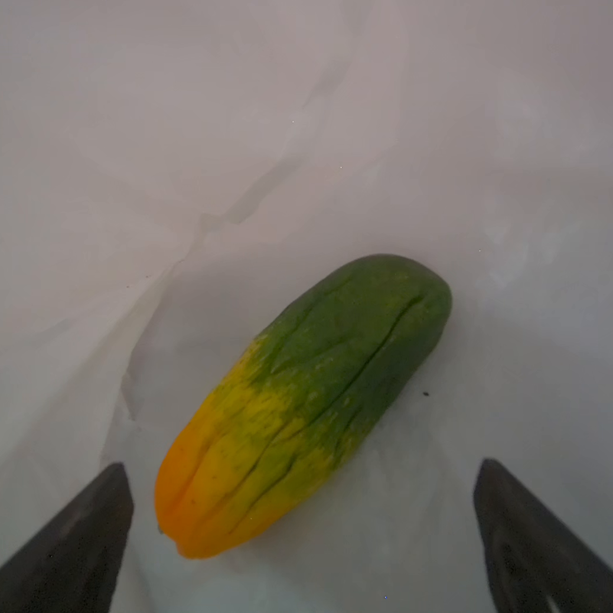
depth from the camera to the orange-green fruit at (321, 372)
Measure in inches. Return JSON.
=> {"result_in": 5.3}
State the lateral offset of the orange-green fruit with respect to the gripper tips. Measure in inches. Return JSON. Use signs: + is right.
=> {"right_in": 0.3}
